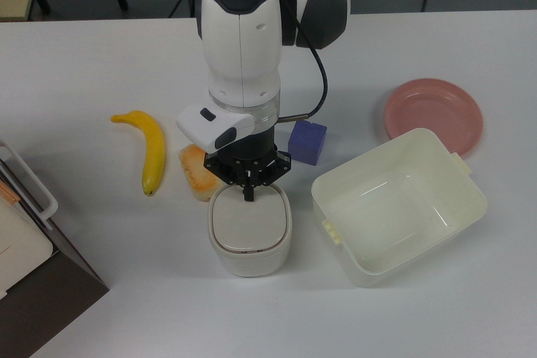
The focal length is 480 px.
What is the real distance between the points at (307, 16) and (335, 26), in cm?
3.8
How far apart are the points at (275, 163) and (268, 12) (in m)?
0.255
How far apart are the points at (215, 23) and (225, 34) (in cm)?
1.4
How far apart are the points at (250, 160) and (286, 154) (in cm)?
7.9
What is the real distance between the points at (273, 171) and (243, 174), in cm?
4.4
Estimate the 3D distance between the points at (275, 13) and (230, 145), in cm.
19.2
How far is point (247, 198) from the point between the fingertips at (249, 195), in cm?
1.4
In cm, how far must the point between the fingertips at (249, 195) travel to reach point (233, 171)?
5.9
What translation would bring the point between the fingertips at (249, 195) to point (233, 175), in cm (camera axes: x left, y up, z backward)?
2.0, 3.1, 4.7
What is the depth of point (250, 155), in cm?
63.1
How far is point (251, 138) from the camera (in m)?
0.605
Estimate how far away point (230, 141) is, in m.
0.574
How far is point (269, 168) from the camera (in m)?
0.720
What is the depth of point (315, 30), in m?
0.567
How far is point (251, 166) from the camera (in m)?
0.687
